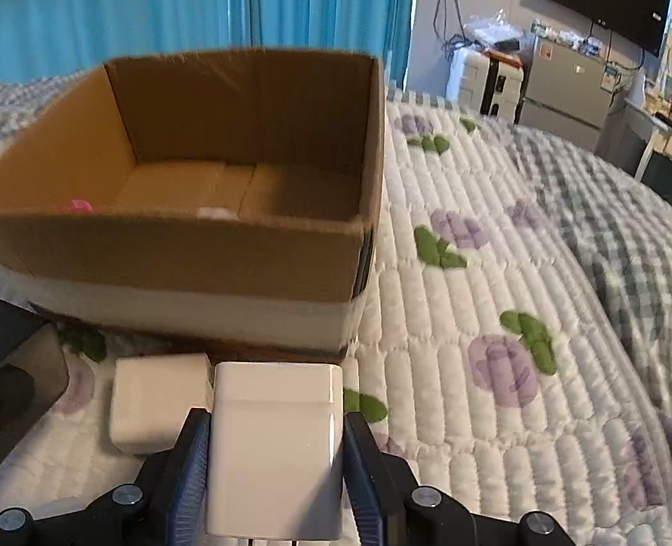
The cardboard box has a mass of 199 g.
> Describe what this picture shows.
A gripper holds a white charger above a quilted floral bed cover, with an open cardboard box just beyond it and a room in the background.
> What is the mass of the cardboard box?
199 g
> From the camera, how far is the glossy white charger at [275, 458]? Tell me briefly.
Roughly 93 millimetres from the viewpoint.
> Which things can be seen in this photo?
A gripper, white charger, another white block, cardboard box, floral quilt, checked fabric, blue curtains, small fridge and dark screen.
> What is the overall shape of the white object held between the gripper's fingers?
A block with rounded edges
